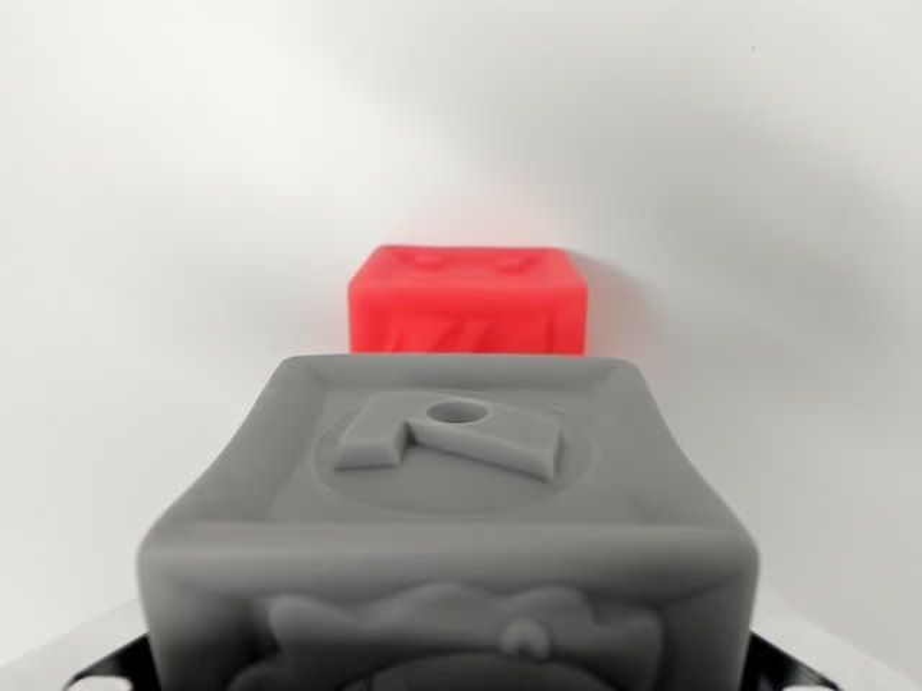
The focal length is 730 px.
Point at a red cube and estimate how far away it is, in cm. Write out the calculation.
Pixel: (418, 298)
Edge pixels: (349, 299), (586, 300)
Span in pixels = √((586 − 349)² + (300 − 299)²) = 237 px
True span ≈ 5.4 cm
Depth = focal length × true span / span in pixels = 730 × 5.4 / 237 = 16.6 cm
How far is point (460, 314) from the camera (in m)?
0.165
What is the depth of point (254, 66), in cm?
19.8
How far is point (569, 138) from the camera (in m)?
0.202
